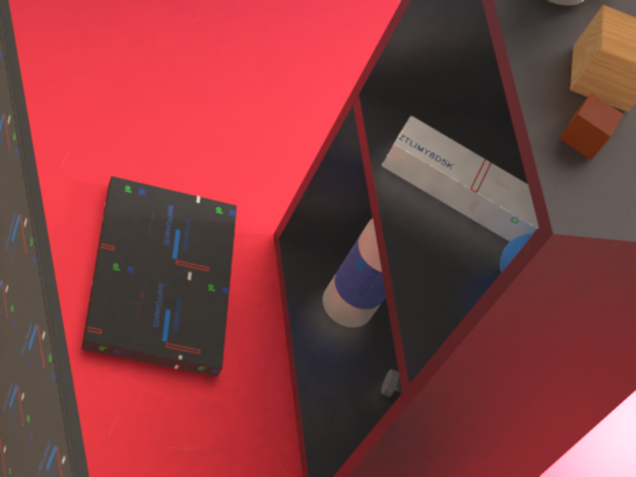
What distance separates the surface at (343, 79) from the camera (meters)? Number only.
1.73
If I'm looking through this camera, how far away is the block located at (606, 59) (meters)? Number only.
1.00
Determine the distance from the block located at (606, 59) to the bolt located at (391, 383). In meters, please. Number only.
0.54
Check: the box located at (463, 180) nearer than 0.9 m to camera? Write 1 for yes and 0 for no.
0
